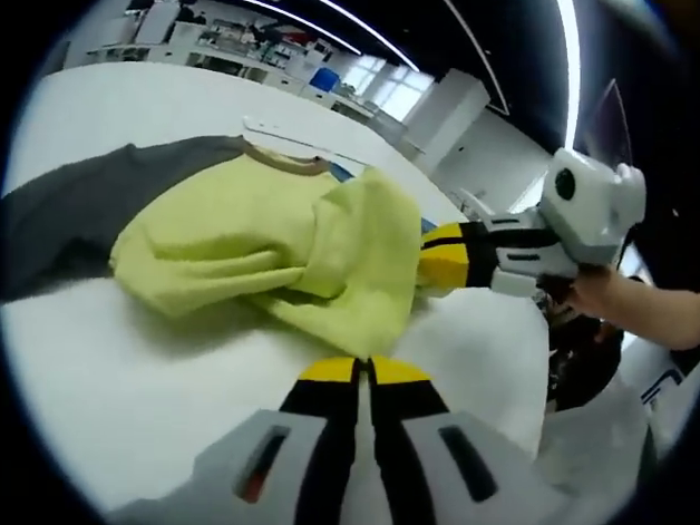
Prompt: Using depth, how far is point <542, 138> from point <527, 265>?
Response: The distance is about 222.1 inches.

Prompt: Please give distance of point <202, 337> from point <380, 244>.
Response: About 4.9 inches.

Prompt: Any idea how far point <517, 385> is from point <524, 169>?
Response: About 208.0 inches apart.

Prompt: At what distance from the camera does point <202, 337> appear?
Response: 3.8 inches from the camera.

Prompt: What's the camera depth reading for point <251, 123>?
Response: 12.4 inches, roughly.

